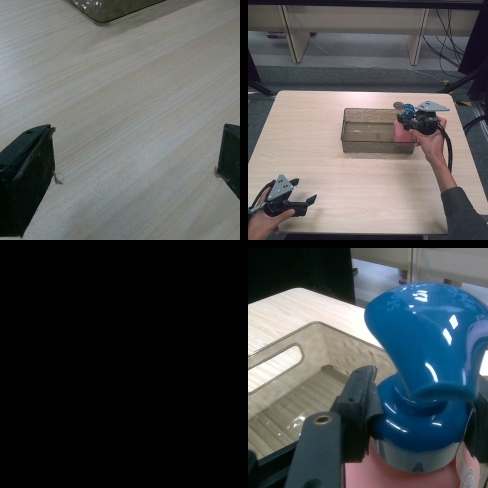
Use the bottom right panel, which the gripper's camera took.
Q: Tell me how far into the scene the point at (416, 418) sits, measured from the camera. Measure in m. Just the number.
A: 0.073
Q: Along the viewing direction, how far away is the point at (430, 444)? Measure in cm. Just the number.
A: 6.9
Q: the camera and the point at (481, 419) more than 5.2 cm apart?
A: Yes.
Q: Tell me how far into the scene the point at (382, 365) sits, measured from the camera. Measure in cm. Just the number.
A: 26.8
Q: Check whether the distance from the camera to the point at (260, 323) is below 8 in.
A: No.
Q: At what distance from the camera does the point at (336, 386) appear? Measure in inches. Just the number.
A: 12.3
